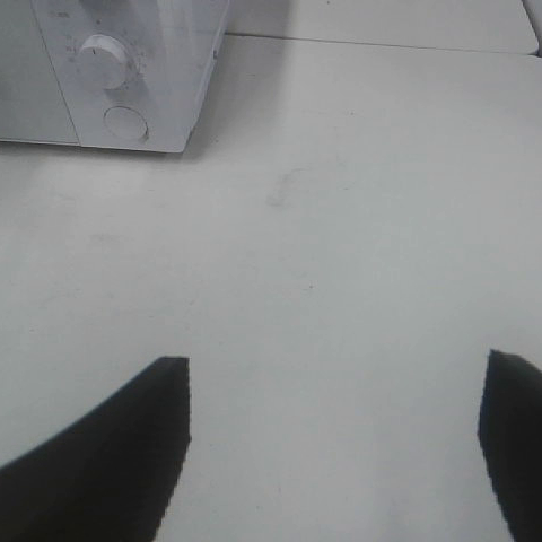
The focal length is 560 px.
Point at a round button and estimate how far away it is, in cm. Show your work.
Location: (124, 123)
Edge pixels: (105, 123), (146, 123)
Size in pixels = 146 − 105 = 41 px
Real size ≈ 3.5 cm
Depth = focal length × real size ÷ size in pixels = 560 × 3.5 ÷ 41 = 47.8 cm
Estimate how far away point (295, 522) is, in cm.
32.9
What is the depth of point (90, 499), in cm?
7.4
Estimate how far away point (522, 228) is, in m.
0.503
